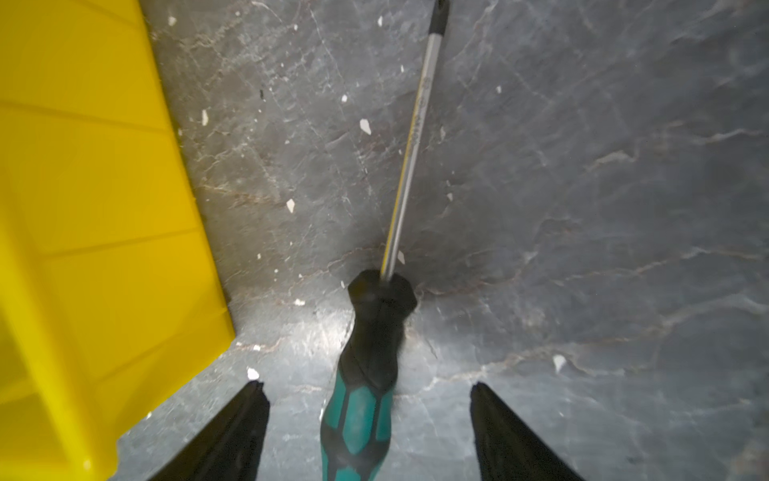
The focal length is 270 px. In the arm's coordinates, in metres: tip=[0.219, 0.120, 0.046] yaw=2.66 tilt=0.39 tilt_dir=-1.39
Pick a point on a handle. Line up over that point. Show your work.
Handle: at (361, 416)
Spot straight below the gripper: (386, 366)
Error right in the image ≈ -0.009 m
Error up in the image ≈ -0.019 m
Image right, in the arm's axes = (cos(yaw), sin(yaw)) = (cos(2.66), sin(2.66)) = (-0.886, 0.463)
Image up, in the arm's axes = (-sin(yaw), cos(yaw)) = (-0.463, -0.886)
Move = error right × image right + error up × image up = -0.009 × (-0.886, 0.463) + (-0.019) × (-0.463, -0.886) = (0.017, 0.013) m
Target = tip + move = (0.219, 0.120) + (0.017, 0.013) = (0.236, 0.133) m
Length of the move = √(0.017² + 0.013²) = 0.021 m
Lined up already (within 0.02 m)? 0.021 ≥ 0.02, so no
